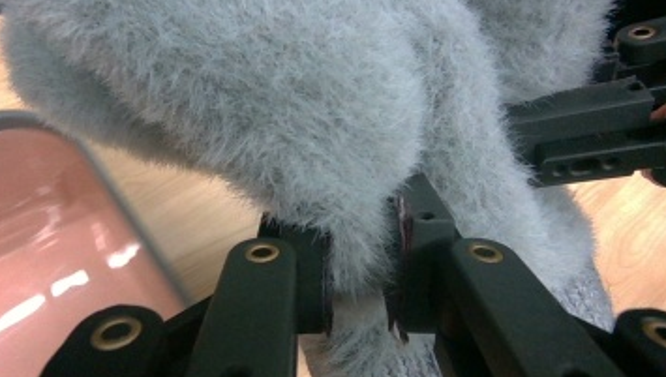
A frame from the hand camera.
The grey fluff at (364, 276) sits 8.7 cm from the camera.
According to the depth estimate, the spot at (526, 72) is 9.7 cm from the camera.
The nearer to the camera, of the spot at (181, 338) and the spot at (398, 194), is the spot at (181, 338).
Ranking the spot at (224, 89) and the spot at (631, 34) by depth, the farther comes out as the spot at (631, 34).
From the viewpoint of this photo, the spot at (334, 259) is 8.5 cm away.
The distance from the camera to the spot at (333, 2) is 7.6 cm.
